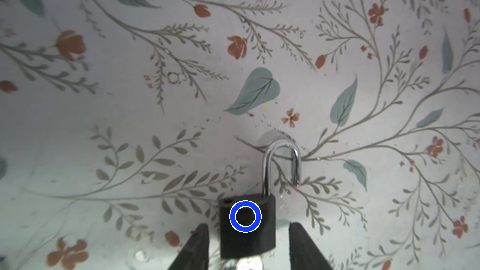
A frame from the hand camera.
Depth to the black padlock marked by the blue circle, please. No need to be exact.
100 mm
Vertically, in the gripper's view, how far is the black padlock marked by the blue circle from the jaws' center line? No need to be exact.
3 mm up
